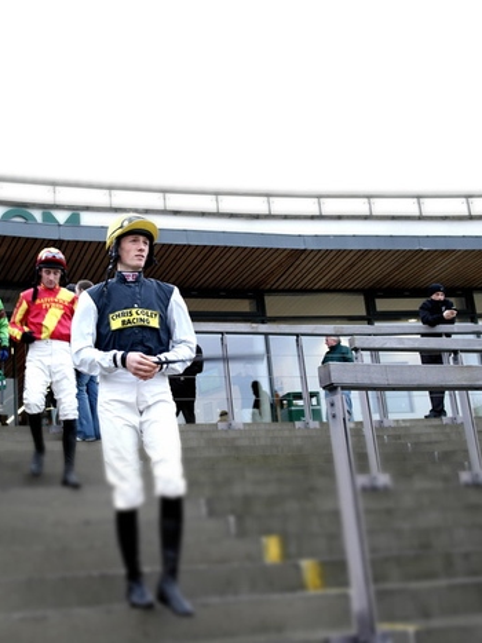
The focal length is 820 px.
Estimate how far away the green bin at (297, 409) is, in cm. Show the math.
Edges: (279, 406), (321, 406)
True size ~ 38.5 cm
Size in pixels = 321 - 279 = 42 px
Distance from the camera = focal length * true size / size in pixels = 820 * 38.5 / 42 = 751.7 cm
